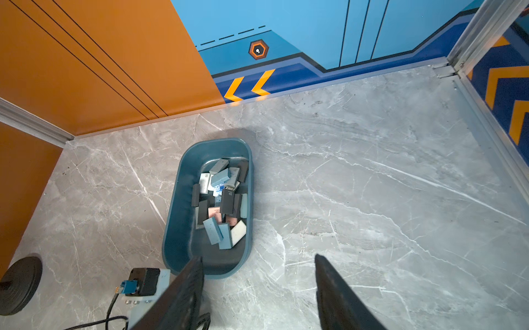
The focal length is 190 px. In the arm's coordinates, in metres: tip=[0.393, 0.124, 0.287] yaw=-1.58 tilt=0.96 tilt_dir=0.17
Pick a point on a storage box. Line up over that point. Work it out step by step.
Storage box: pixel (177, 214)
Spot straight below the gripper: (297, 264)
Offset right in the picture: about -0.229 m
Offset up in the picture: about 0.083 m
Picture right, in the arm's axes = (cos(yaw), sin(yaw)) = (cos(-1.58), sin(-1.58)) = (-0.009, -1.000)
Picture up, in the arm's axes = (-sin(yaw), cos(yaw)) = (1.000, -0.009)
Move = offset right * picture right + offset up * picture up = -0.229 * (-0.009, -1.000) + 0.083 * (1.000, -0.009) = (0.085, 0.228) m
New position = tip + move = (0.393, 0.124) + (0.085, 0.228) = (0.478, 0.352) m
Distance to move = sqrt(0.085^2 + 0.228^2) = 0.243 m
Lined up before the move (within 0.02 m)? 0.243 >= 0.02, so no
